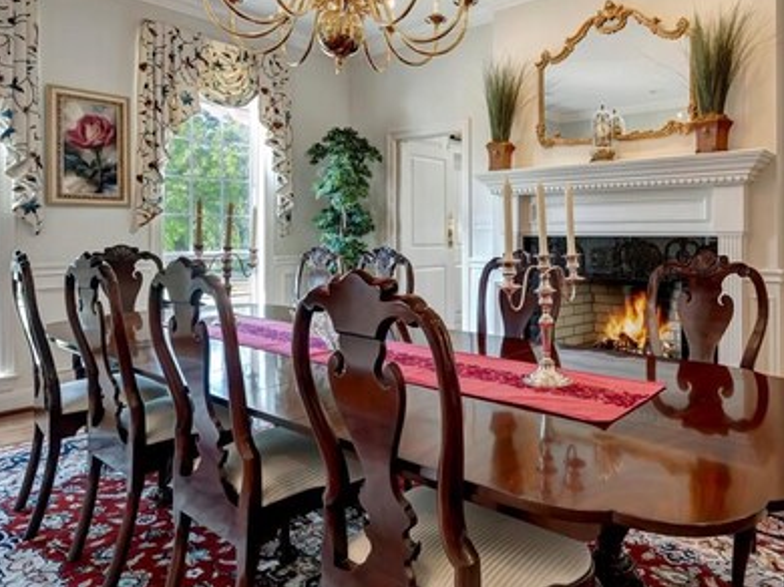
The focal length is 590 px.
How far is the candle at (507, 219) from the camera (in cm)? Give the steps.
Endpoints: (507, 179), (508, 270)
Physical span: about 24.7 cm
Span in pixels = sqrt((508 - 507)^2 + (270 - 179)^2) = 91 px
Depth = focal length * physical span / span in pixels = 590 * 24.7 / 91 = 160.1 cm
